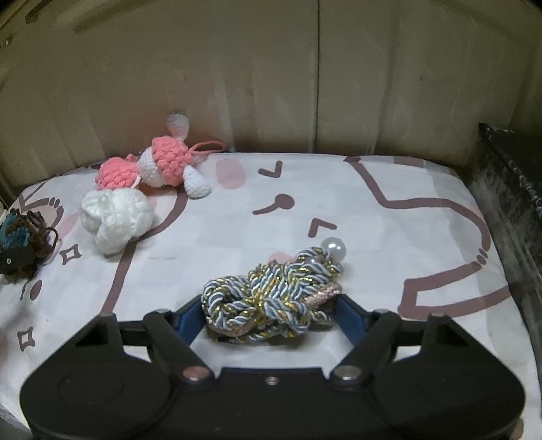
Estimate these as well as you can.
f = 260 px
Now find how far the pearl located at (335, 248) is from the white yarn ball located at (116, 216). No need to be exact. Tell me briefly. ~0.17m
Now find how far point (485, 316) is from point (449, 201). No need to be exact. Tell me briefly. ~0.13m
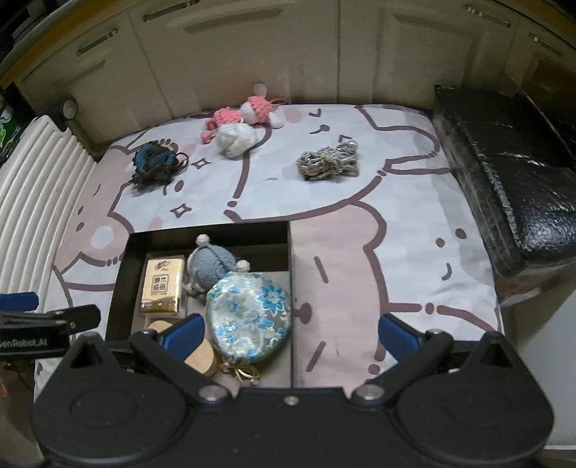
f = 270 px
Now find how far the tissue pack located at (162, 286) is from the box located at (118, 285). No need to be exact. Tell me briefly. ~0.05m
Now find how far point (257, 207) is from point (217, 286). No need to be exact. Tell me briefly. ~0.14m
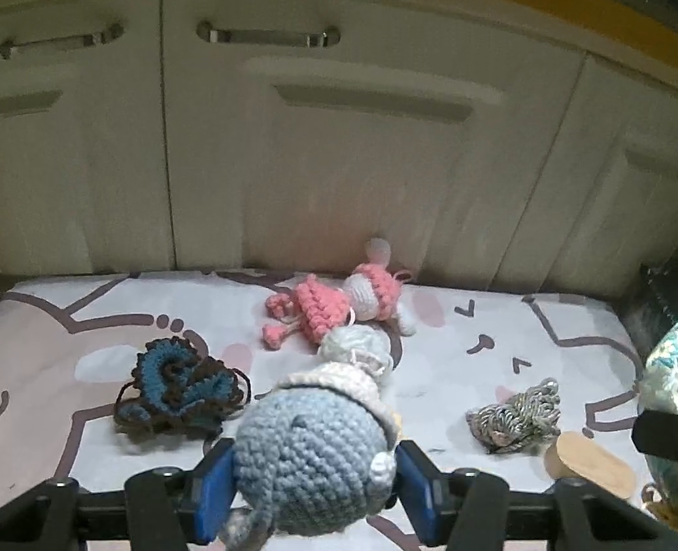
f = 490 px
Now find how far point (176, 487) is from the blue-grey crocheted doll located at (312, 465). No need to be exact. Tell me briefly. ~0.04m
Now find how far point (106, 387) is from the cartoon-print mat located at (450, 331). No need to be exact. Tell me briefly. ~0.33m
